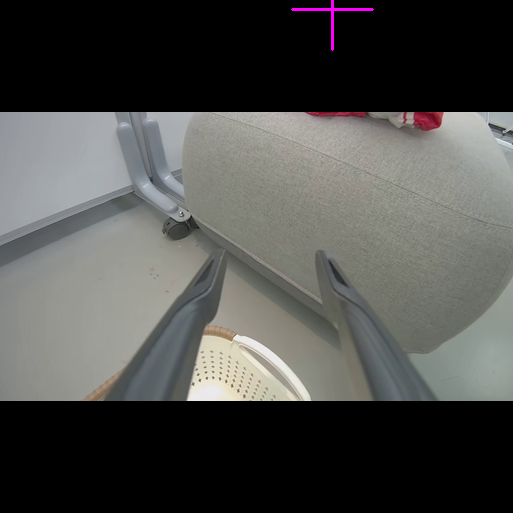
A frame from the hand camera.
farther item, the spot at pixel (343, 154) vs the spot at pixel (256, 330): The spot at pixel (256, 330).
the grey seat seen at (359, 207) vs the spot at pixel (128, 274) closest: The grey seat seen at (359, 207).
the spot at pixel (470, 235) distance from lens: 0.220m.
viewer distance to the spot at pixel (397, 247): 0.251m.
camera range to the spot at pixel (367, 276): 0.287m.
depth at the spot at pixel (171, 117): 0.589m.
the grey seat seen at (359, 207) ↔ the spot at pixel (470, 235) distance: 0.116m.
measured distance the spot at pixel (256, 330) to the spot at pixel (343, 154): 0.349m.
